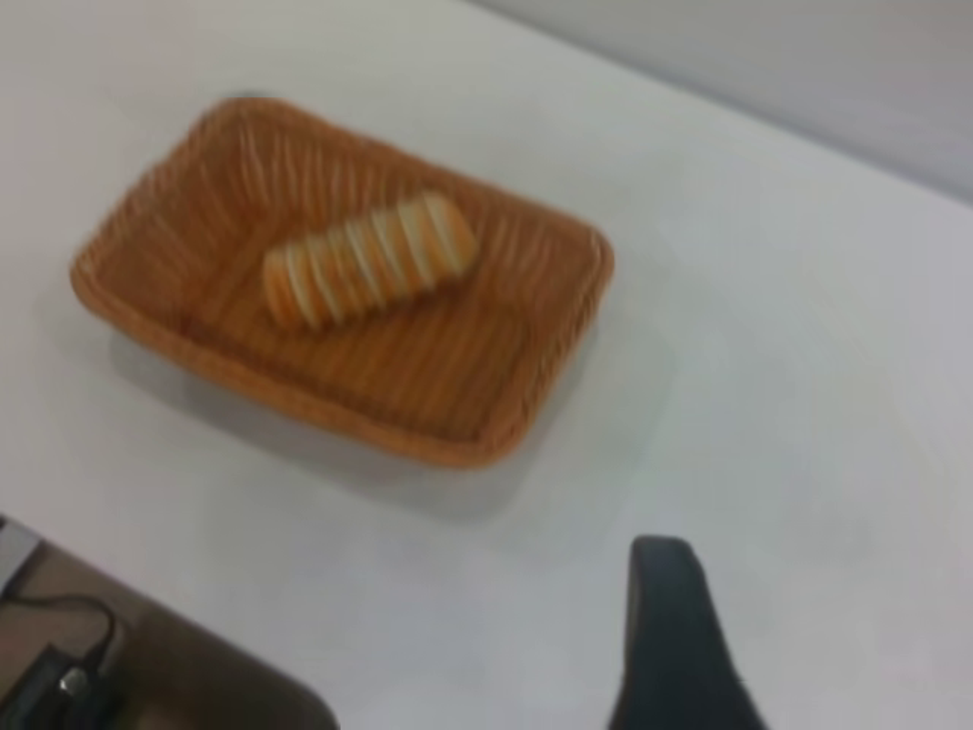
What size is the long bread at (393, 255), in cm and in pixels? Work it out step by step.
Physical size ~ 14.1 cm
Opposite edges: (268, 302), (470, 227)
Size in the image = sqrt((470 - 268)**2 + (302 - 227)**2) = 215 px
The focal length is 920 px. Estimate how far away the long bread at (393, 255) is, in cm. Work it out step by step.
Depth = focal length * physical size / size in the image = 920 * 14.1 / 215 = 60.3 cm
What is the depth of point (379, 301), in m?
0.62
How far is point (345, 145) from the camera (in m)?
0.63
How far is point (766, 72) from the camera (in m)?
0.75
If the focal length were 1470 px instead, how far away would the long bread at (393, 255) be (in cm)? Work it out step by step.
Depth = focal length * physical size / size in the image = 1470 * 14.1 / 215 = 96.4 cm
